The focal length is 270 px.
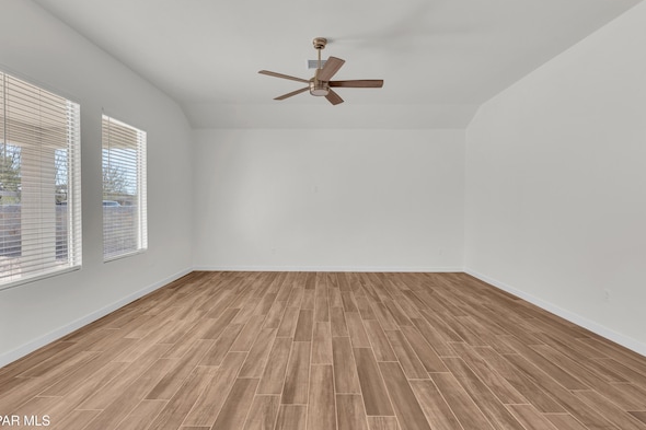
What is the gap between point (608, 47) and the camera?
2.54 m

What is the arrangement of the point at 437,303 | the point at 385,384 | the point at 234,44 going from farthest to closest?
1. the point at 437,303
2. the point at 234,44
3. the point at 385,384

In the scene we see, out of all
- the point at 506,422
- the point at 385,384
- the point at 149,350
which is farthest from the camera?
the point at 149,350

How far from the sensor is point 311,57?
3071 mm

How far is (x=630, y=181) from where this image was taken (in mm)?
2425

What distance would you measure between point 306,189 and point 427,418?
415 cm

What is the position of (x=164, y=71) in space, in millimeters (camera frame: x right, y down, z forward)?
(-2033, -1852, 3495)

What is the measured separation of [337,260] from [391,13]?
3974 mm

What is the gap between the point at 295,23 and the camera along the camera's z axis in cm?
249

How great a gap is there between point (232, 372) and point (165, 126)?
12.6 ft

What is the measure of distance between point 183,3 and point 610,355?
4.61 meters

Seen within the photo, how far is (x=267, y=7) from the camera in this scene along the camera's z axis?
2291mm

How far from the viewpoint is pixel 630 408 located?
169cm

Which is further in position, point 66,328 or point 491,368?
point 66,328

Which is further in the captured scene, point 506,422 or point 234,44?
point 234,44

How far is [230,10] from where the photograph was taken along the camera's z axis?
2334 millimetres

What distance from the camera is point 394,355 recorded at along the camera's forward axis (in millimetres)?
2275

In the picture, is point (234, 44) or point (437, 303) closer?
point (234, 44)

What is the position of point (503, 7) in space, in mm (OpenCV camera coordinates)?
(1529, -1767, 2274)

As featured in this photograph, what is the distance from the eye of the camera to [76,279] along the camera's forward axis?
2.72m

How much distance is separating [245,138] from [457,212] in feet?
14.1

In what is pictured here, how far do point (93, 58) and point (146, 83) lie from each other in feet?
2.95

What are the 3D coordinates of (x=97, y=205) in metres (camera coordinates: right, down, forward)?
(-2.43, -0.11, 2.98)
